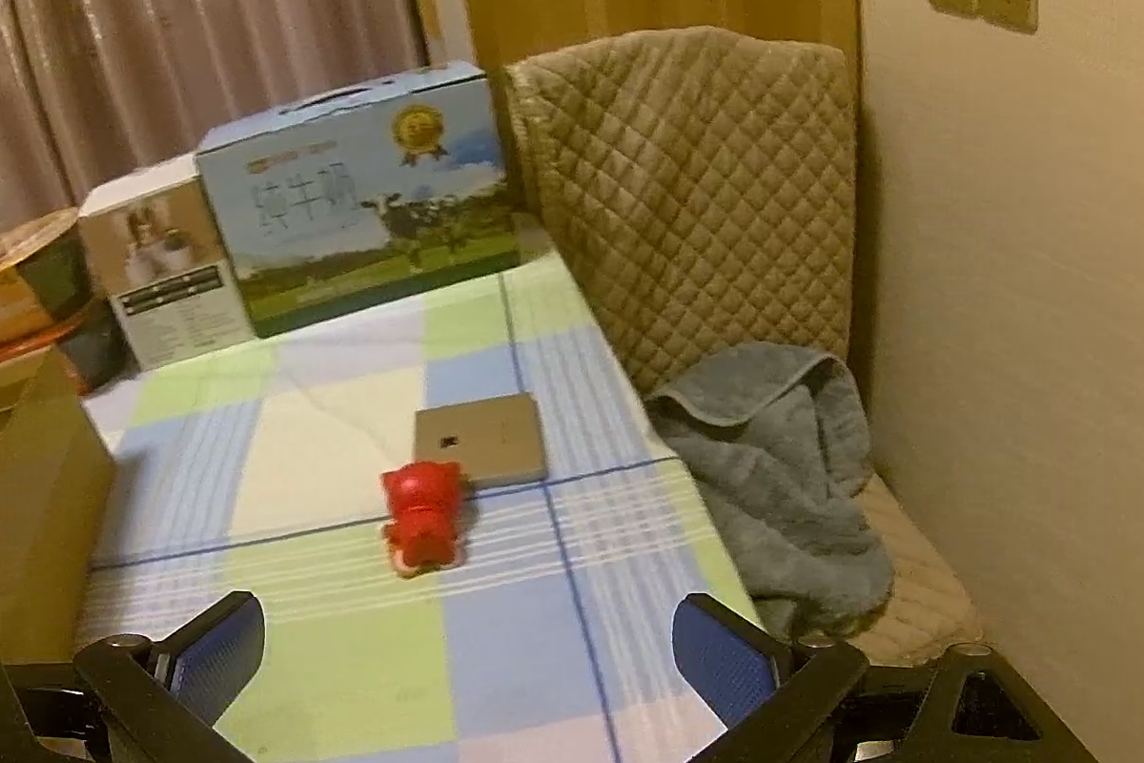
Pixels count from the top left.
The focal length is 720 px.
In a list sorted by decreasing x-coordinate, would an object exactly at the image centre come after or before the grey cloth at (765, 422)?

after

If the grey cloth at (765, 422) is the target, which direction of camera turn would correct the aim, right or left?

right

